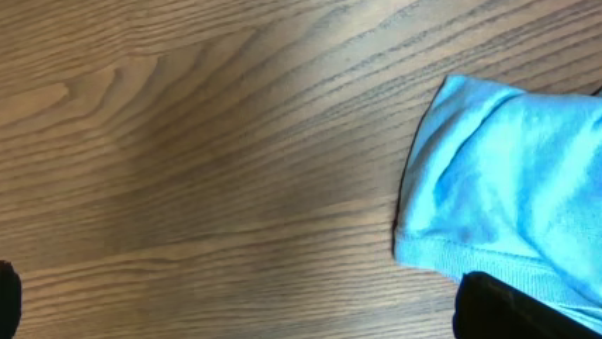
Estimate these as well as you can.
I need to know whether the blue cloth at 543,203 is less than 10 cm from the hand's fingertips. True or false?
False

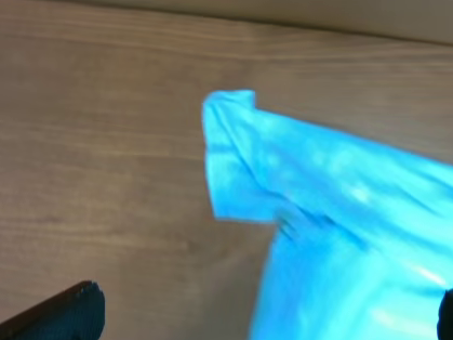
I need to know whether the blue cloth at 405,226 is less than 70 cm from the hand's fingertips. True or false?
True

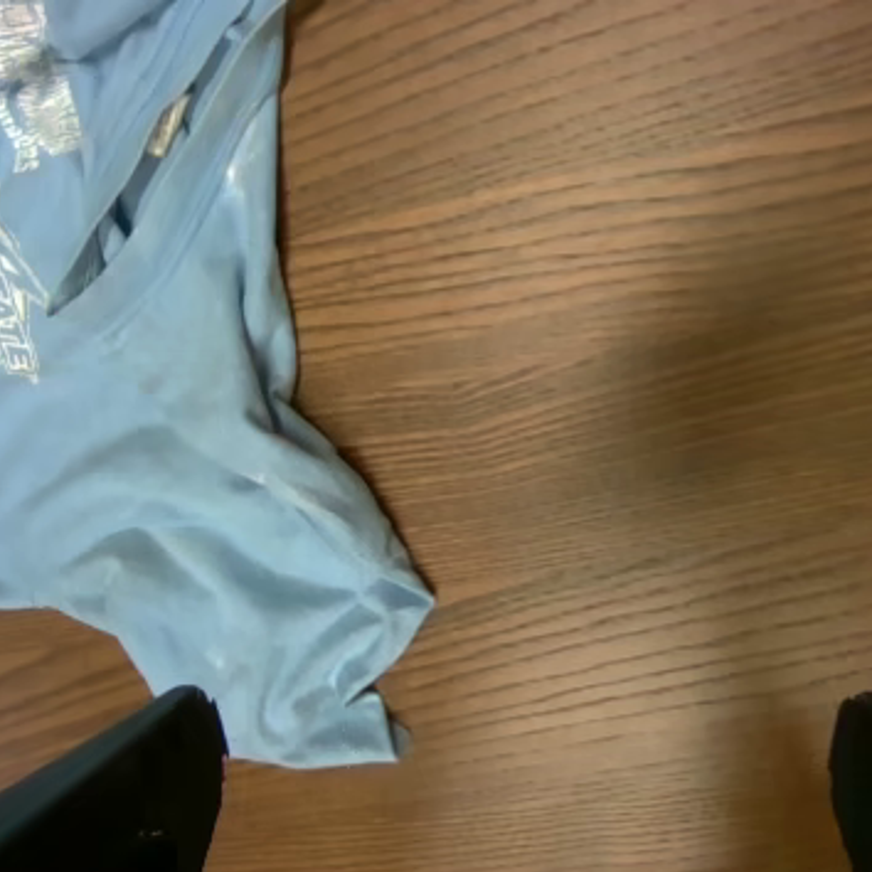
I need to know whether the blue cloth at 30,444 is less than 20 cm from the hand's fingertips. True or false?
False

